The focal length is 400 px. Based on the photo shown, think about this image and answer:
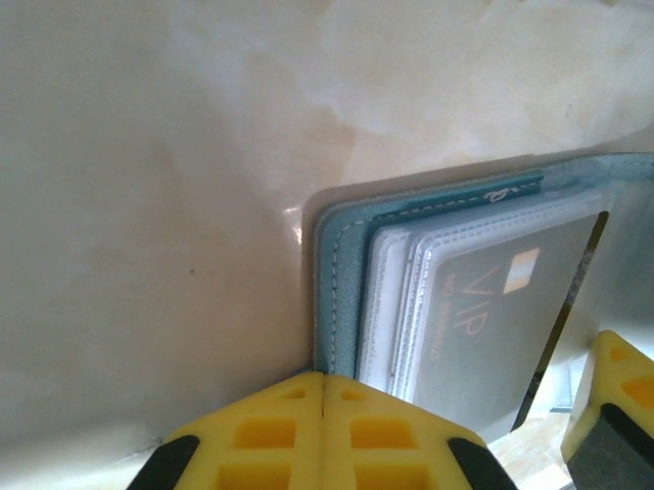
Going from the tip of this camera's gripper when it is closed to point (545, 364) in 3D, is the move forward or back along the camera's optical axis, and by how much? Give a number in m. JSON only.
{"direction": "forward", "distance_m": 0.033}

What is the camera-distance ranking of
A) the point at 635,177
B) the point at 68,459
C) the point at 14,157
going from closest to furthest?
the point at 14,157, the point at 68,459, the point at 635,177

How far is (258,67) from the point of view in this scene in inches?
2.31

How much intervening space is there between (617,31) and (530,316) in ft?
0.228

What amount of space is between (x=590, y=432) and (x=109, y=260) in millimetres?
129

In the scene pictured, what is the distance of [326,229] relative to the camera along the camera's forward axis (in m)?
0.073

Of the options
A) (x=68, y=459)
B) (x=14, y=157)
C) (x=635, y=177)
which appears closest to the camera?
(x=14, y=157)

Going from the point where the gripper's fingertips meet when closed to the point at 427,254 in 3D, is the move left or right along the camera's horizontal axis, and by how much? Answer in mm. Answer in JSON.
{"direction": "right", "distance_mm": 19}

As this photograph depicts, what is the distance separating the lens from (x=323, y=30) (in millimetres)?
60

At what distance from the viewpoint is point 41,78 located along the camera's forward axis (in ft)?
0.158

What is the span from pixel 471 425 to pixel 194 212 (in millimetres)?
106

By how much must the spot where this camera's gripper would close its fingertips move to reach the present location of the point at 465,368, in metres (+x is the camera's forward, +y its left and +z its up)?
(0.009, -0.036, 0.004)

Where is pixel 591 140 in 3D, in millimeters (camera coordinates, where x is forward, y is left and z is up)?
(102, -69, 28)

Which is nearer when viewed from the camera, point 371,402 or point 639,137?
point 371,402

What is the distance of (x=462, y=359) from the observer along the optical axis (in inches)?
3.92

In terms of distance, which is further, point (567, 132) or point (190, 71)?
point (567, 132)

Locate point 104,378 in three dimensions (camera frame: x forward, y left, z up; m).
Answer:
(0.072, 0.039, -0.023)

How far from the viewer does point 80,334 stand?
0.215 ft

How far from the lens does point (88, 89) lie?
0.051 metres

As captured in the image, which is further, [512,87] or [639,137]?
[639,137]

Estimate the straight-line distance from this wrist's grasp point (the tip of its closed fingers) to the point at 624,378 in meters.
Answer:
0.086

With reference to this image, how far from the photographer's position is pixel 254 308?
0.079 meters

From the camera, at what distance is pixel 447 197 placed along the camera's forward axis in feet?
0.269

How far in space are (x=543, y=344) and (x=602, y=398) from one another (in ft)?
0.064

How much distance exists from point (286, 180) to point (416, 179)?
1.12 inches

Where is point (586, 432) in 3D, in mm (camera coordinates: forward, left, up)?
(113, -76, -52)

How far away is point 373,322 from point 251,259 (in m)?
0.028
